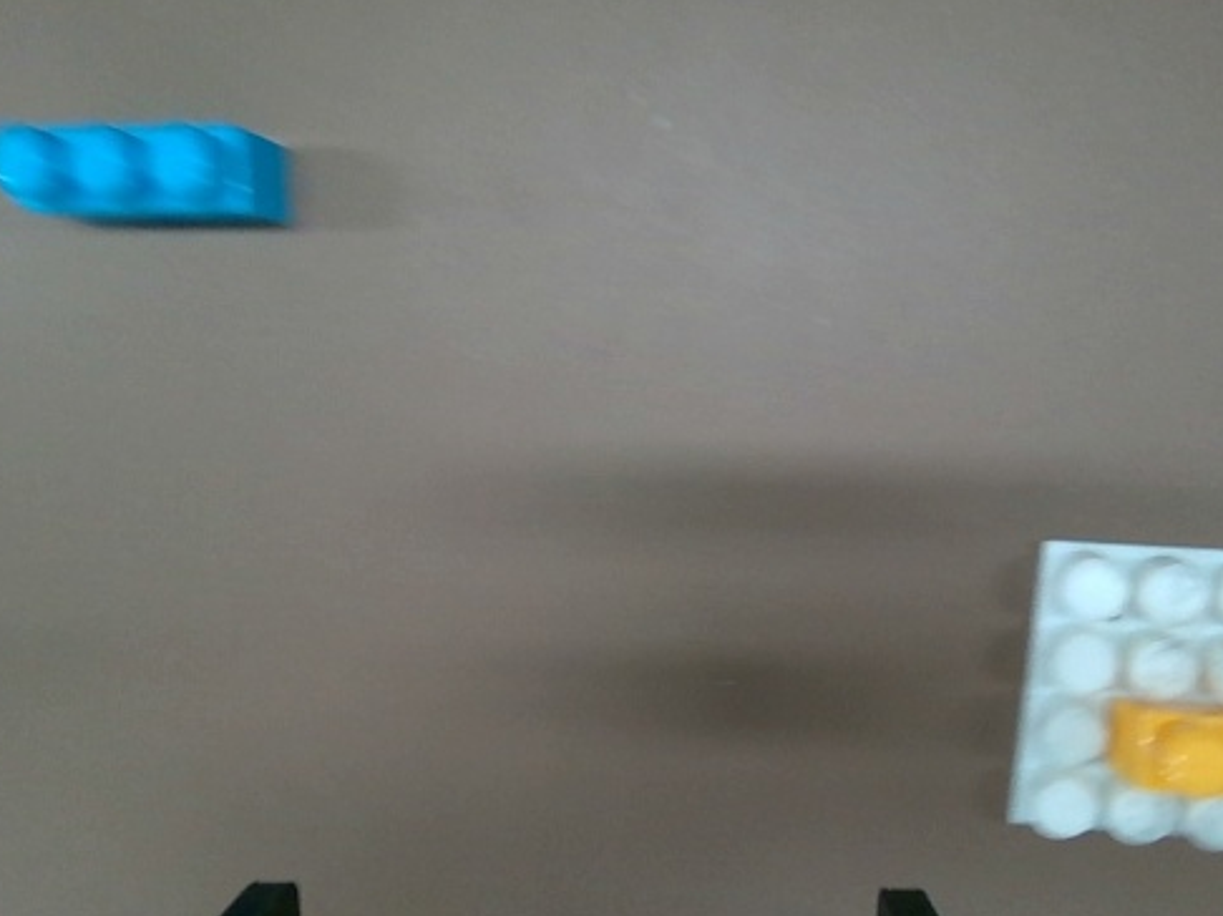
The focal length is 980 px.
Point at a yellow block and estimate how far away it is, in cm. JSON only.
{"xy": [1176, 748], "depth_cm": 37.1}
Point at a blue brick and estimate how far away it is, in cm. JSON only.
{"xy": [202, 174], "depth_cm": 35.7}
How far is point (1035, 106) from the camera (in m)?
0.38
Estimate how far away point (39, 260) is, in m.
0.43
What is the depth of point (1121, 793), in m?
0.42
